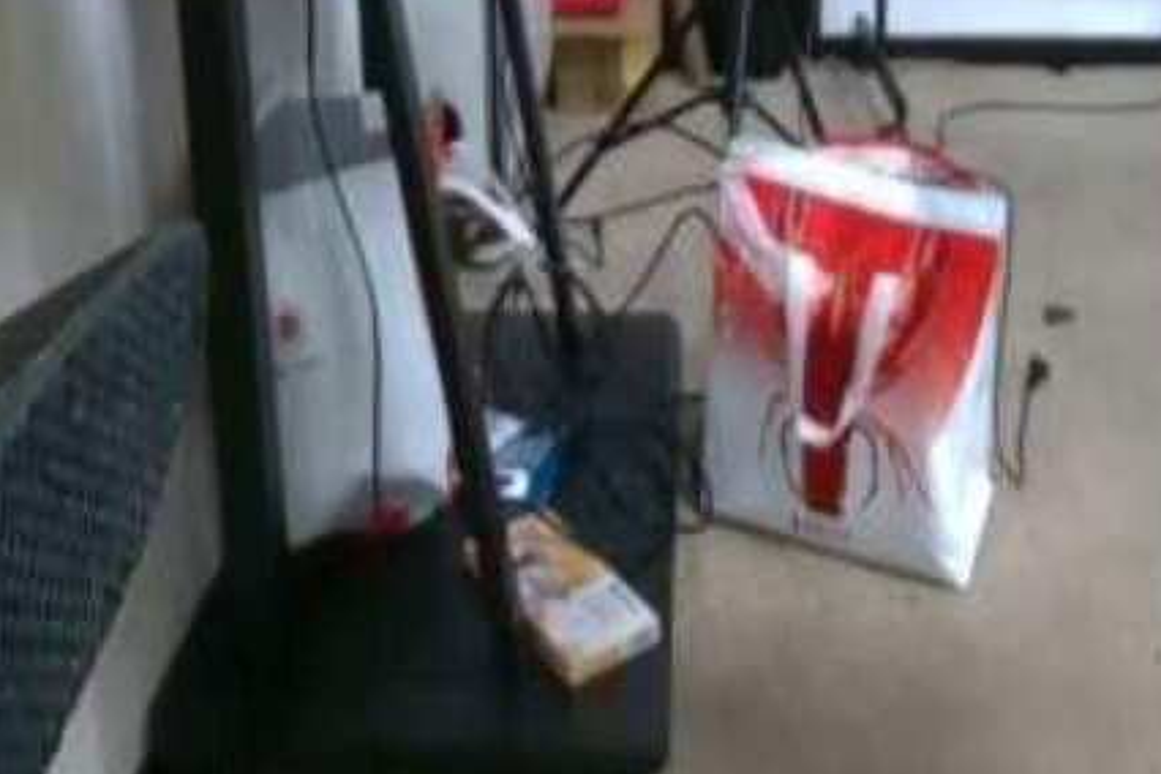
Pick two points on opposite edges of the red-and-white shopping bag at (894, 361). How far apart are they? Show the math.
Actual span ≈ 28.0 cm
Edge pixels: (712, 350), (995, 368)
Span in pixels = √((995 - 712)² + (368 - 350)²) = 284 px
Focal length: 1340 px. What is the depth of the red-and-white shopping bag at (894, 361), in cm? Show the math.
Depth = focal length × actual span / span in pixels = 1340 × 28.0 / 284 = 132.1 cm
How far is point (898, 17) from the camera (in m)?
2.907
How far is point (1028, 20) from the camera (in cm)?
289.7
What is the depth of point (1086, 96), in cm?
271.3
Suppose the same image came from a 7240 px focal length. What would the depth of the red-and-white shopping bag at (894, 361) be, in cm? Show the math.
Depth = focal length × actual span / span in pixels = 7240 × 28.0 / 284 = 713.8 cm
